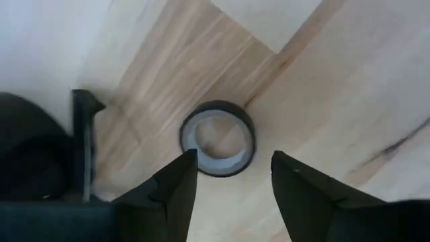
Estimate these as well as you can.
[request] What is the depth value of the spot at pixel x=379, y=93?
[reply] Maybe 10.9 centimeters.
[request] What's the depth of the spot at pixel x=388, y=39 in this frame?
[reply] The spot at pixel x=388, y=39 sits about 10.1 centimeters away.
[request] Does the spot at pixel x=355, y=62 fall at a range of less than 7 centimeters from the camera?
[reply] no
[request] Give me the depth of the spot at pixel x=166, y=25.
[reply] That's 11.5 centimeters.
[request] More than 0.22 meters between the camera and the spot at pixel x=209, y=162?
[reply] no
